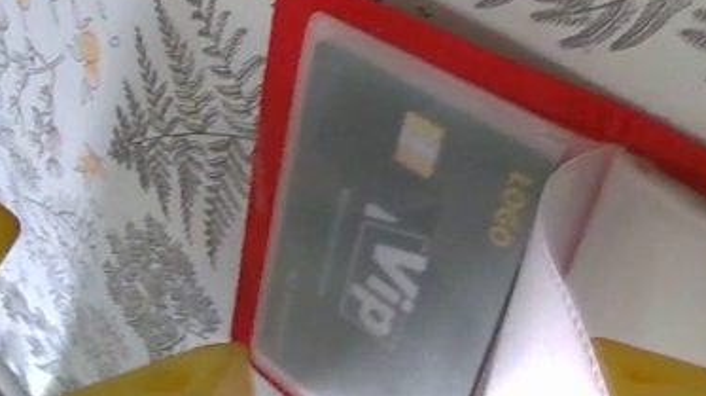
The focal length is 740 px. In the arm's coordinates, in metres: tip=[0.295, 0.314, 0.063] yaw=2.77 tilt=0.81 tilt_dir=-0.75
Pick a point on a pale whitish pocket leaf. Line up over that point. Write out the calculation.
Pale whitish pocket leaf: at (544, 381)
Going straight down, the gripper lands at: (574, 278)
Offset right in the image ≈ -0.005 m
Offset up in the image ≈ -0.020 m
Image right, in the arm's axes = (cos(yaw), sin(yaw)) = (cos(2.77), sin(2.77)) = (-0.932, 0.363)
Image up, in the arm's axes = (-sin(yaw), cos(yaw)) = (-0.363, -0.932)
Move = offset right * image right + offset up * image up = -0.005 * (-0.932, 0.363) + (-0.020) * (-0.363, -0.932) = (0.012, 0.017) m
Goal = tip + move = (0.295, 0.314) + (0.012, 0.017) = (0.307, 0.331) m
Distance to move = sqrt(0.012^2 + 0.017^2) = 0.021 m
Lined up to begin with (within 0.02 m)? 0.021 >= 0.02, so no
